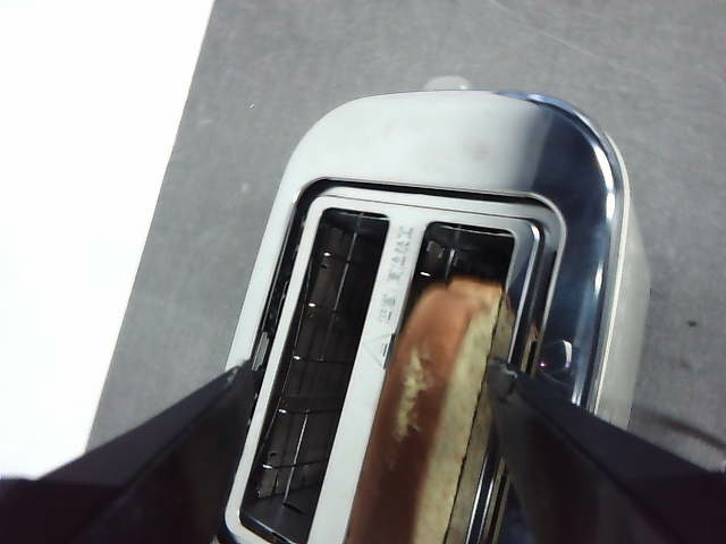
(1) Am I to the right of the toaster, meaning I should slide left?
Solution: no
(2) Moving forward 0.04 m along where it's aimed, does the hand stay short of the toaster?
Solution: yes
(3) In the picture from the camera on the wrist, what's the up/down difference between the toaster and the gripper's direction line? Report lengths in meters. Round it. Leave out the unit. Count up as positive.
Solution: 0.03
